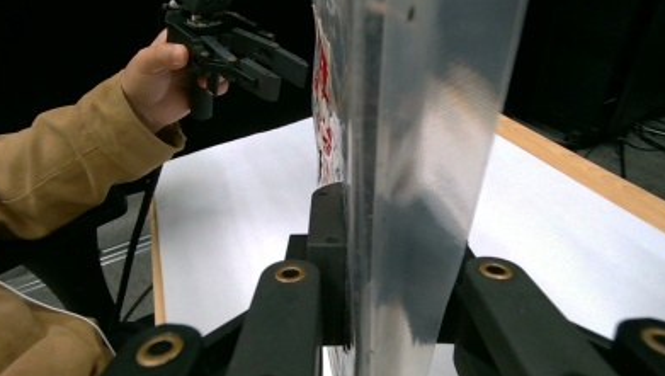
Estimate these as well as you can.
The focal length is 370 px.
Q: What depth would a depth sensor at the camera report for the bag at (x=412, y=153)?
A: about 2.2 inches
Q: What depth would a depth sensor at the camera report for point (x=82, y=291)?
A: about 21.6 inches
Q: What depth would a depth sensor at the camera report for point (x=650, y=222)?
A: about 16.3 inches
